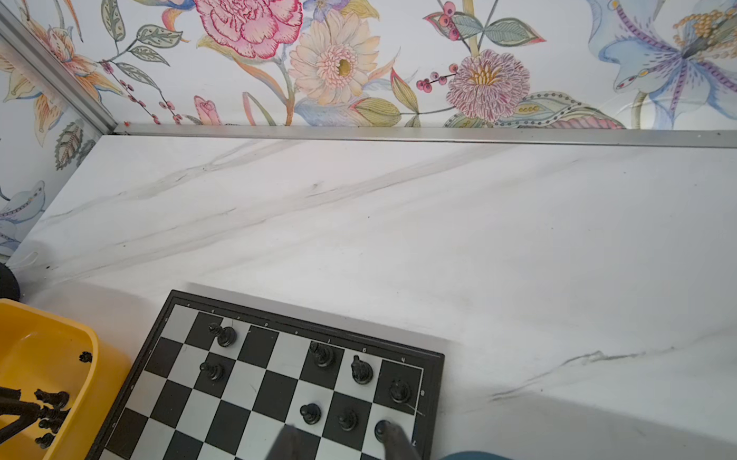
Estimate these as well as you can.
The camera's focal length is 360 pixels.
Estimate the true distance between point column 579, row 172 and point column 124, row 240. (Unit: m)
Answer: ~0.594 metres
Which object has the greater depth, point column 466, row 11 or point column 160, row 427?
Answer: point column 466, row 11
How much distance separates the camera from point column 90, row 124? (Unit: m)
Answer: ~0.684 metres
